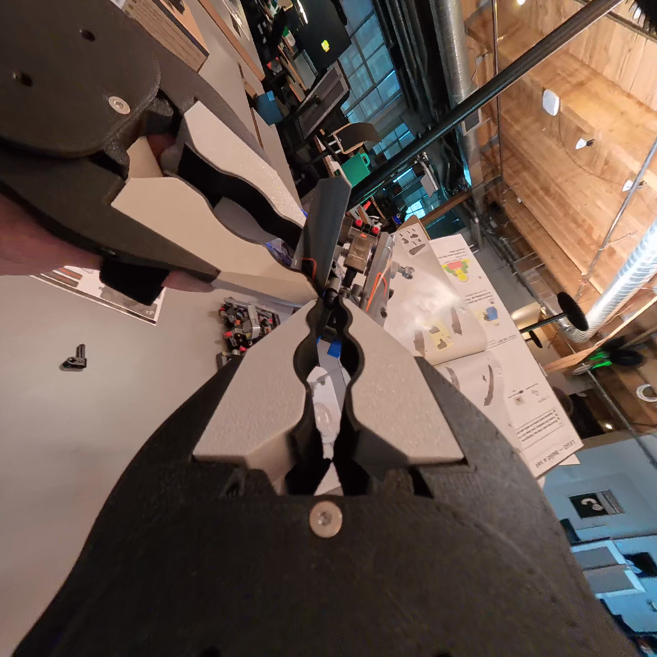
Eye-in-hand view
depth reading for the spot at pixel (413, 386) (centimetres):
8
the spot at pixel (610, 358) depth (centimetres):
493
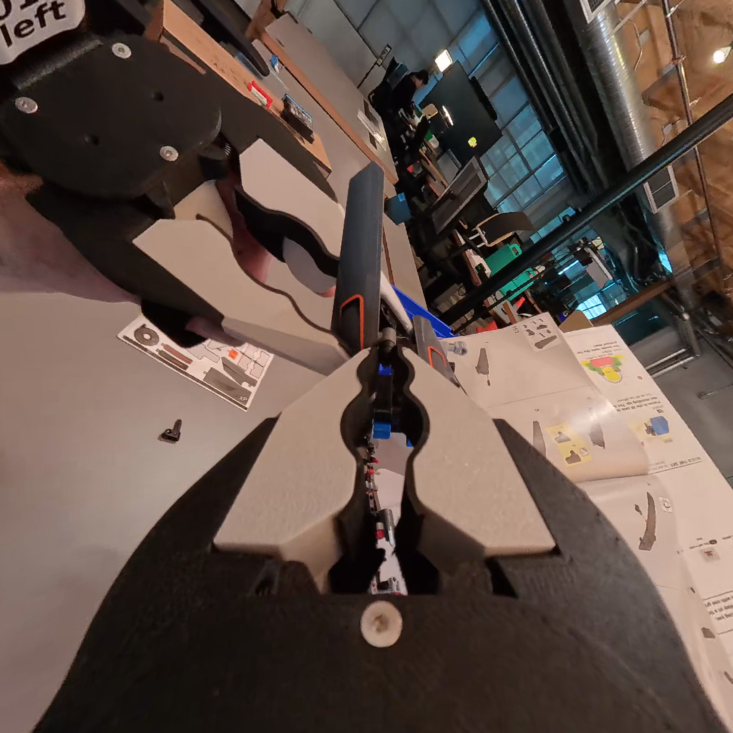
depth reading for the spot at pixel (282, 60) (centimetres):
146
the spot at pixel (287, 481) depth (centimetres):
8
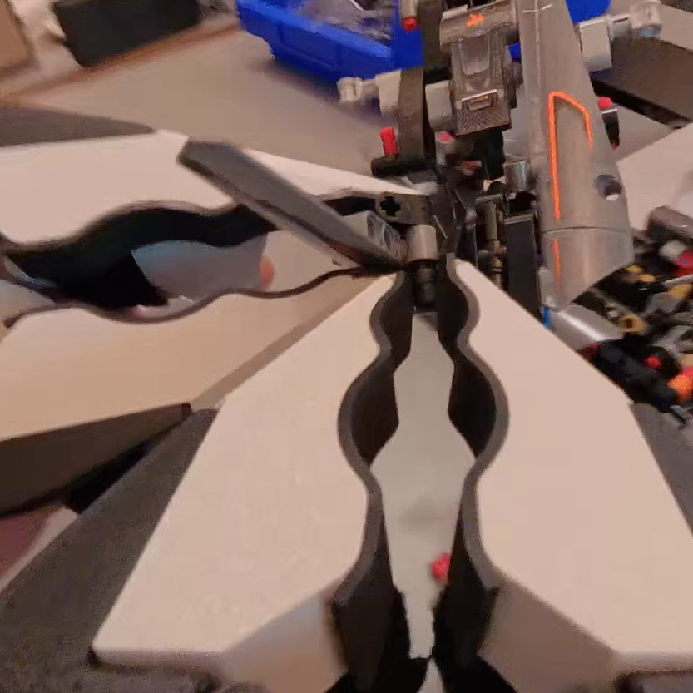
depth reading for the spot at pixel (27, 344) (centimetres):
15
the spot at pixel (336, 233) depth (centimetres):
14
